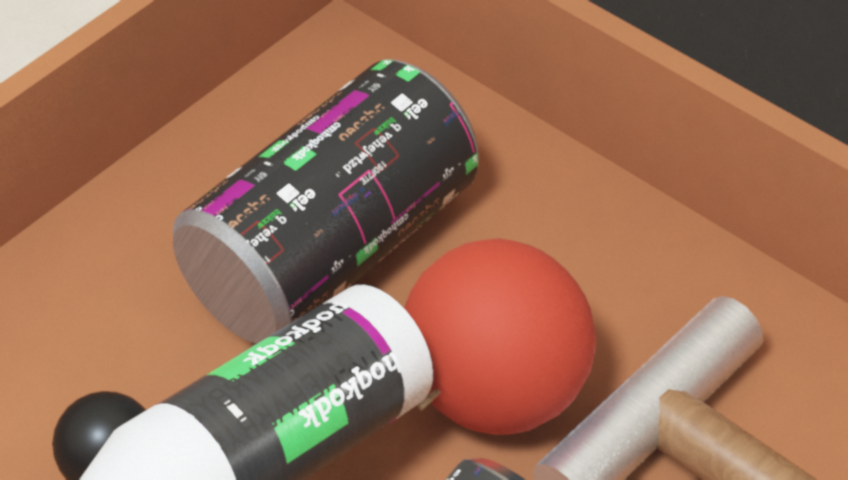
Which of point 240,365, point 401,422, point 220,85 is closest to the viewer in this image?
point 240,365

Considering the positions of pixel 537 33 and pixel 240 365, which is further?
pixel 537 33

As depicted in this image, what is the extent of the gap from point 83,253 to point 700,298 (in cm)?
26.2

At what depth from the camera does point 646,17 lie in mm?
1189

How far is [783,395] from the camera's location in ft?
2.61

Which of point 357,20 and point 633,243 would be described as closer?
point 633,243

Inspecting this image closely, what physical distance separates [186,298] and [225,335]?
0.03 m

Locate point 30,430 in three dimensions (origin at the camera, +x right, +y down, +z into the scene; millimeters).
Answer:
(-156, 75, 789)

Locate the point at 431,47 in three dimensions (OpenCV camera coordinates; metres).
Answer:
(0.003, -0.089, 0.926)

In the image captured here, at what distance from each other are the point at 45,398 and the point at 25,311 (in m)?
0.05

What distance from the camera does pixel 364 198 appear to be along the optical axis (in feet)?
2.61

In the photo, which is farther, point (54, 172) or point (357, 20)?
point (357, 20)

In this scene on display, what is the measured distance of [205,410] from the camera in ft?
2.23

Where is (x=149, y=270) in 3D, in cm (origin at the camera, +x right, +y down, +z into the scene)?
(-11.6, 1.3, 84.4)

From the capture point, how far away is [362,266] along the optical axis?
805mm

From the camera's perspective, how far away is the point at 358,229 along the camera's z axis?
794mm

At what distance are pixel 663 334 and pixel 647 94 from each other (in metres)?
0.10

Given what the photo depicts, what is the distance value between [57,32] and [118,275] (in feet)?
3.47

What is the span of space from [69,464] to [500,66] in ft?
0.91

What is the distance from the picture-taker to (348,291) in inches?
29.22

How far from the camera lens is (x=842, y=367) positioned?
80.4cm

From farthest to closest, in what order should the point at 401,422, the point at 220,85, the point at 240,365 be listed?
1. the point at 220,85
2. the point at 401,422
3. the point at 240,365

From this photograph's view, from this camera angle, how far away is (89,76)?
84.1cm
